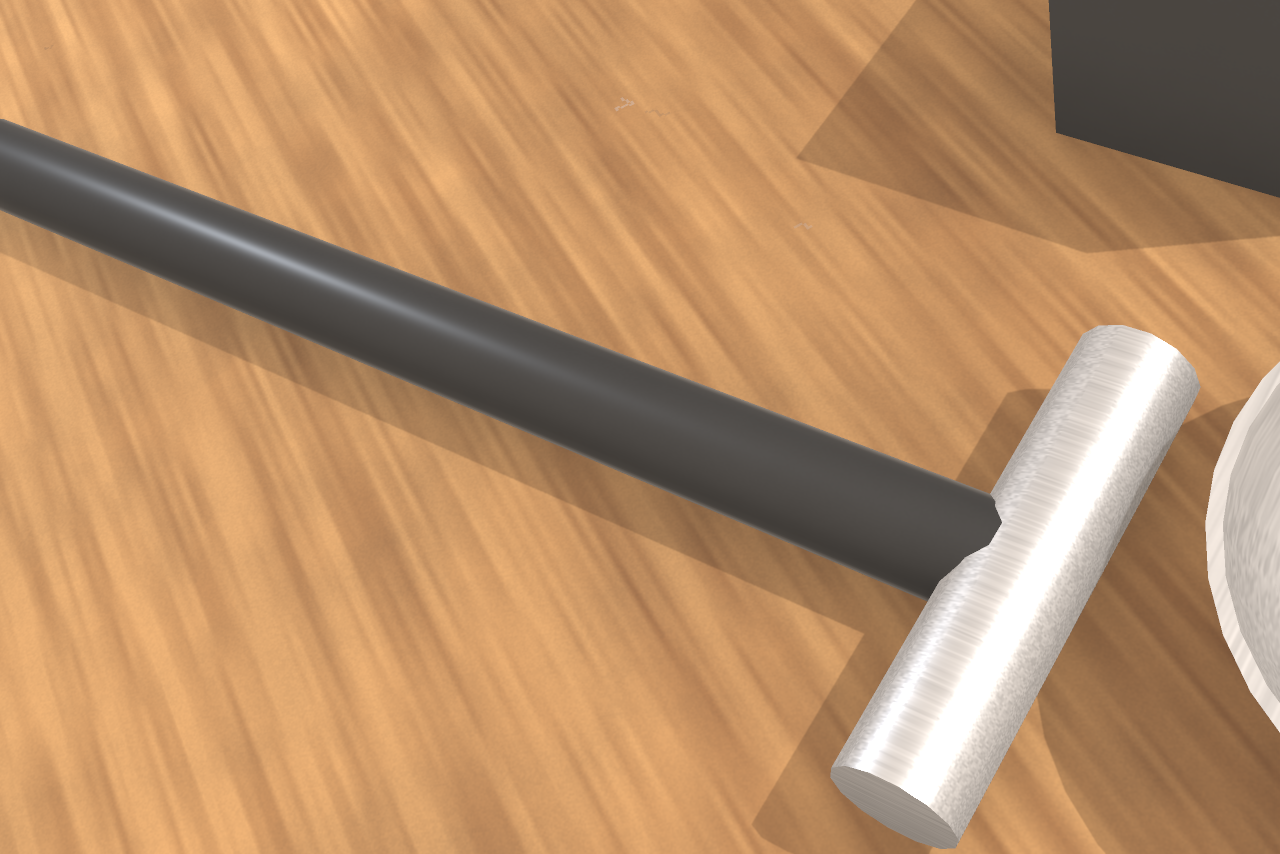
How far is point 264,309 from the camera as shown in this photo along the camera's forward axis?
0.42 meters

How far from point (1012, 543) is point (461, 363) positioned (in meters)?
0.14

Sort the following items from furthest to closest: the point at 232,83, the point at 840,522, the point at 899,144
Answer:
the point at 232,83
the point at 899,144
the point at 840,522

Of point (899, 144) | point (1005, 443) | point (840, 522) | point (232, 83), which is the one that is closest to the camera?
point (840, 522)

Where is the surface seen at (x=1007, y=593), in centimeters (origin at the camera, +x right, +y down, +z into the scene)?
(6.9, 3.1, 31.5)

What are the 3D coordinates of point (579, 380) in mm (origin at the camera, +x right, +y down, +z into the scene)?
(-13, -10, 370)

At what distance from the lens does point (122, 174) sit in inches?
17.75

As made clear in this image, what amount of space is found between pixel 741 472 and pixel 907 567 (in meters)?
0.04

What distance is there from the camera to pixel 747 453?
0.35 meters

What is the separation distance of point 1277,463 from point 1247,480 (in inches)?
0.43

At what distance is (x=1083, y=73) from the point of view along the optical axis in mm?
389

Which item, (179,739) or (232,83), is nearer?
(179,739)

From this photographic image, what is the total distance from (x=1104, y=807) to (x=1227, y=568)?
0.05 metres

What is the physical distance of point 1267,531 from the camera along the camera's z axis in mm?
315

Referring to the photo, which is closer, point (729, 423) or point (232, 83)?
point (729, 423)

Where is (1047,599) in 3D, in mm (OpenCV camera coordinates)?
(77, 33, 316)

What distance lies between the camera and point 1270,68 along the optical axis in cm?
35.5

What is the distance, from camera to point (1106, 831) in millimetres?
311

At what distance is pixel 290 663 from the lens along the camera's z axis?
14.83 inches

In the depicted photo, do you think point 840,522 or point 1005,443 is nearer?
point 840,522

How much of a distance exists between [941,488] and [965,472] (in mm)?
31

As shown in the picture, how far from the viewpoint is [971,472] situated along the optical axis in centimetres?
36.2
